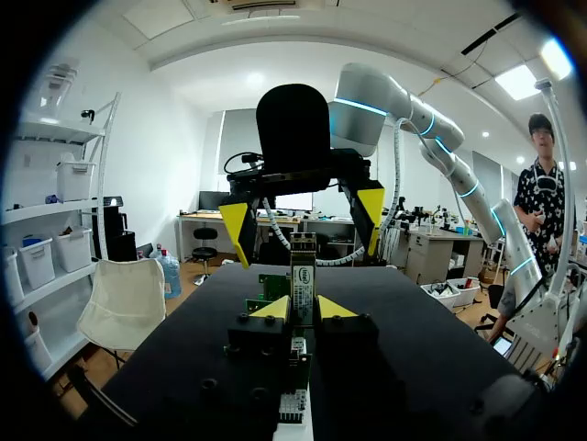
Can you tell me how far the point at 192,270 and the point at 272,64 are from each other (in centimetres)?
284.4

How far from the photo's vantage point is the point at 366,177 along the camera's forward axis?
157 mm

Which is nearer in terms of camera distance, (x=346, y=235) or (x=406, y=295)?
(x=406, y=295)

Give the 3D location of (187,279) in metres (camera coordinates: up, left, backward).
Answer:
(-0.671, 1.406, -1.994)

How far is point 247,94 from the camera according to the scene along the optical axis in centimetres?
235.3

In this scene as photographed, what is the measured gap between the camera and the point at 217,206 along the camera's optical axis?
298.4cm

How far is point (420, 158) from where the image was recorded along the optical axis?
2.836 metres

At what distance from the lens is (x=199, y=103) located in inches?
95.16

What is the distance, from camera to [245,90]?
2.251 m

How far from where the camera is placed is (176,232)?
241.7cm

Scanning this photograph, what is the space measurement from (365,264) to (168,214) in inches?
118.29

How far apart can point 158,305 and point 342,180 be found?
3.593 feet

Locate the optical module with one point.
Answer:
(300, 271)

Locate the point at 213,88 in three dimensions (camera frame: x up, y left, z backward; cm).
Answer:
(197.0, 129.4, -206.3)

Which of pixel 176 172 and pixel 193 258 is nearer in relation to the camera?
pixel 176 172

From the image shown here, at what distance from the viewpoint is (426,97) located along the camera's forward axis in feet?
6.045

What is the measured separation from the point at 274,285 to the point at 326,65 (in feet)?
8.009

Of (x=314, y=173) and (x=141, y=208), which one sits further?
(x=141, y=208)
